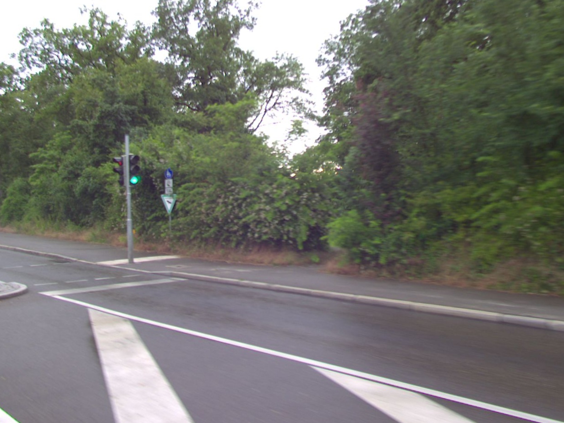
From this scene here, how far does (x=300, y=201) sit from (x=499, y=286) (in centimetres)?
629

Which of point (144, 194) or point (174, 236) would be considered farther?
point (144, 194)

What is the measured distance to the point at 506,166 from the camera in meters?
11.9

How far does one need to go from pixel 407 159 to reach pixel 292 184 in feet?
13.7

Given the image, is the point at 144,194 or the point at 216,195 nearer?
the point at 216,195

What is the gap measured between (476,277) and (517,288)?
2.93ft

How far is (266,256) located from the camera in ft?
44.9

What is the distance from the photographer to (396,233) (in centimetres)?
1074

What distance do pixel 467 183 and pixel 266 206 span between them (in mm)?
5525

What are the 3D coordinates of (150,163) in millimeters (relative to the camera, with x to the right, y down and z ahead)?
(-5120, -1817, 17393)

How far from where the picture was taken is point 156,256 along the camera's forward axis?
15.5 metres

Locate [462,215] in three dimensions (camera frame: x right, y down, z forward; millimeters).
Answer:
(3869, 71, 10293)

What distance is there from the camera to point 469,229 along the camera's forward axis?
10379mm

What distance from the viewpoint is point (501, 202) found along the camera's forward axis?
33.9 feet

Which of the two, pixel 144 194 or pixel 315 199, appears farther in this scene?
pixel 144 194

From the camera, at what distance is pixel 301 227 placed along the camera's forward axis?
13.5 meters

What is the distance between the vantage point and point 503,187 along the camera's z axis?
31.7 ft

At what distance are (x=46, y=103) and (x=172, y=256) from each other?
40765 mm

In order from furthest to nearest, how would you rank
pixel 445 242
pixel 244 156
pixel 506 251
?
pixel 244 156 > pixel 445 242 > pixel 506 251

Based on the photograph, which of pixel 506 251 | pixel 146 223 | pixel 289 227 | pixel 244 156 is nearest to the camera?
pixel 506 251

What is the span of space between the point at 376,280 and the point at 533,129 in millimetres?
4279

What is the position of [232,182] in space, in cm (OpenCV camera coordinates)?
(-165, -96, 1517)

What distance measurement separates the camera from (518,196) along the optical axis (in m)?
9.58
